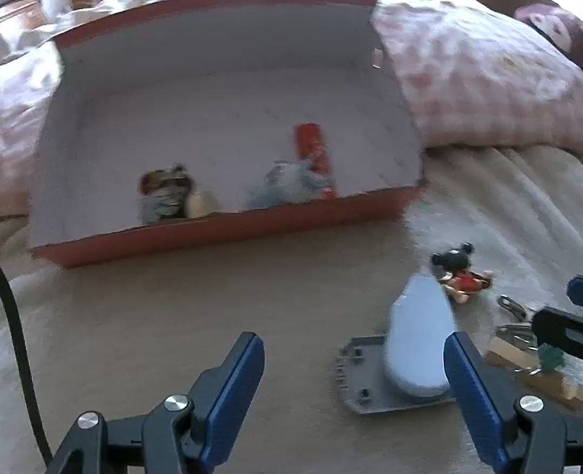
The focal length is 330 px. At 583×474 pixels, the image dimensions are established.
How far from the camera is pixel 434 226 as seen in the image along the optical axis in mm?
234

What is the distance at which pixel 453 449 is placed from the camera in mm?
123

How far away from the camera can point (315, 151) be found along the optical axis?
9.58 inches

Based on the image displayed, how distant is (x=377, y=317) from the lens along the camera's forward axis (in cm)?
18.3

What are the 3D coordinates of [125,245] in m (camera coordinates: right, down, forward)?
(-0.109, 0.004, 0.195)

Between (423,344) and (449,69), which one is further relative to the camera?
(449,69)

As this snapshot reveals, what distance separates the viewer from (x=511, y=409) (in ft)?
0.197

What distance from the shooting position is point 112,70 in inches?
9.34

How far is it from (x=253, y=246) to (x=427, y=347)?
0.129m

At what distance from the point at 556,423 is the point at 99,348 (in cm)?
22.0

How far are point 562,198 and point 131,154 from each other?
407 millimetres

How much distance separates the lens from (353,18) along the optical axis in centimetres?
23.1

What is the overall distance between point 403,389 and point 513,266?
0.466ft

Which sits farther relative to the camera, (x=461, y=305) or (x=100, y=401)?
(x=461, y=305)

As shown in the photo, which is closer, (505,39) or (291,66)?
(291,66)

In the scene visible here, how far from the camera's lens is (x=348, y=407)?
5.77 inches

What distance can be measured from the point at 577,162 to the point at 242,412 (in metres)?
0.416

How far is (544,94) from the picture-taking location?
0.290 meters

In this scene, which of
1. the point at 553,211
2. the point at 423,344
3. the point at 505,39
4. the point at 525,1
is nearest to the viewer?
the point at 423,344

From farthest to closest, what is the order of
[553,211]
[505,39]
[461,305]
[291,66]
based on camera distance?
[505,39] > [291,66] > [553,211] > [461,305]

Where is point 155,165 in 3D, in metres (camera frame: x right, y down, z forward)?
(-0.110, -0.056, 0.244)

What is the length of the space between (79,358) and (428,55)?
0.407m

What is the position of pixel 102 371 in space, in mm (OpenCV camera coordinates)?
(-116, 76, 161)
